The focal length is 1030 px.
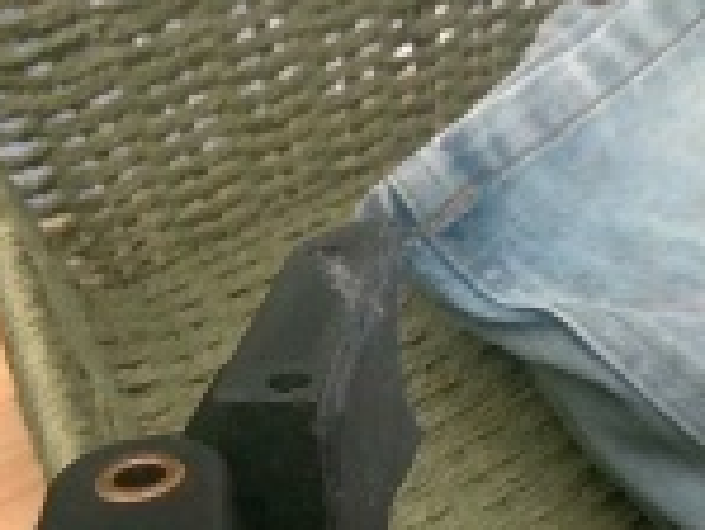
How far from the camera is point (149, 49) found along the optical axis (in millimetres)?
305

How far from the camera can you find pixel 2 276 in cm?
20.6

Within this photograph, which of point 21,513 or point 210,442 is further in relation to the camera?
point 21,513

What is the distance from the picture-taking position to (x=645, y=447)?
0.235 metres

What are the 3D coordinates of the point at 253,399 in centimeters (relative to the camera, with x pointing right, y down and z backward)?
(-0.7, 1.0, -7.7)

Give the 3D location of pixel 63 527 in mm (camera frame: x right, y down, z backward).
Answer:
(-18, 17, -68)

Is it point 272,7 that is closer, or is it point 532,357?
point 532,357

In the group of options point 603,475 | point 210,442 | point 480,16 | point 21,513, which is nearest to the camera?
point 210,442

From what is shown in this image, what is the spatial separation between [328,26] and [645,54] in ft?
0.337

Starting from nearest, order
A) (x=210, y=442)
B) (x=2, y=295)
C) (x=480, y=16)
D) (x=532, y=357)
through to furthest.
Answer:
(x=210, y=442) → (x=2, y=295) → (x=532, y=357) → (x=480, y=16)

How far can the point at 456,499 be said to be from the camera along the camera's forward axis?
0.282 m

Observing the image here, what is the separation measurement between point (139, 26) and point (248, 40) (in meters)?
0.033

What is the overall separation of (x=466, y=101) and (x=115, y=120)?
0.125m

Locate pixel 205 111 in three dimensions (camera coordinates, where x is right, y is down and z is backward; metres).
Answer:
(-0.044, -0.048, -0.328)

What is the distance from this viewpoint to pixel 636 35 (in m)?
0.276

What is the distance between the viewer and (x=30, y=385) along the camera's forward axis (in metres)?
0.183

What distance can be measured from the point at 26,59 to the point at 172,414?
10.9cm

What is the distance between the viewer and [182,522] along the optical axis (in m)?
0.068

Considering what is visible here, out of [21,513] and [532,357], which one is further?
[21,513]

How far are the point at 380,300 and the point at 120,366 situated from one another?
25.3 centimetres

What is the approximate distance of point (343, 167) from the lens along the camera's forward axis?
14.46 inches

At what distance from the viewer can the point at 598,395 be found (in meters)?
0.238

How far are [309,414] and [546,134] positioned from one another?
0.198 meters
